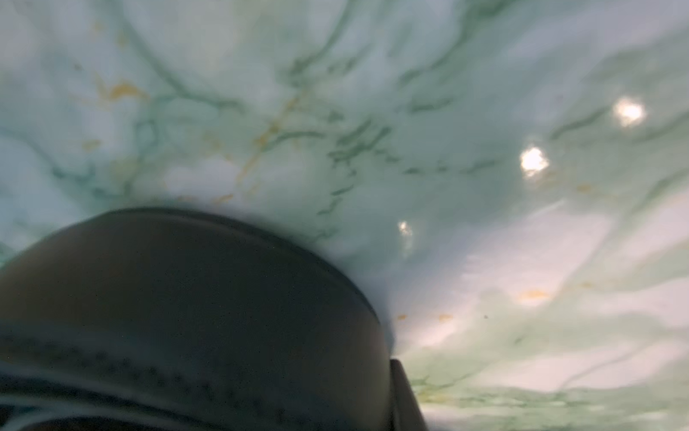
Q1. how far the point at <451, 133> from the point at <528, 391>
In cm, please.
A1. 9.5cm.

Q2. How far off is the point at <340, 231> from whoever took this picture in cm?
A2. 7.2cm.

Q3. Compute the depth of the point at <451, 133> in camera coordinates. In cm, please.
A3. 5.3cm.

